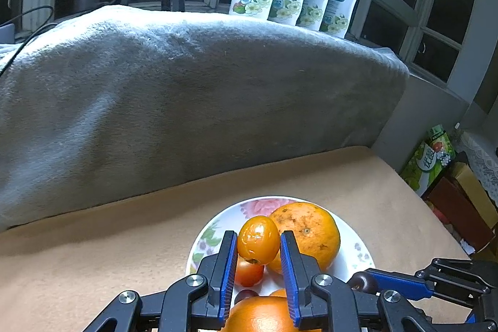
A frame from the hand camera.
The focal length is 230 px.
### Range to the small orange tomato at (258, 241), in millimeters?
The camera is 113 mm from the small orange tomato at (258, 241).

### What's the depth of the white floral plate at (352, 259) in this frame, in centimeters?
I'd say 21.3 cm.

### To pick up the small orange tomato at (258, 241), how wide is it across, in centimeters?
About 2.2 cm across.

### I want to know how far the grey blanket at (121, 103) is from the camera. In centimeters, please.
14.6 cm or so.

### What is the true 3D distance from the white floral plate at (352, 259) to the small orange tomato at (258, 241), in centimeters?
My estimate is 15.0 cm.

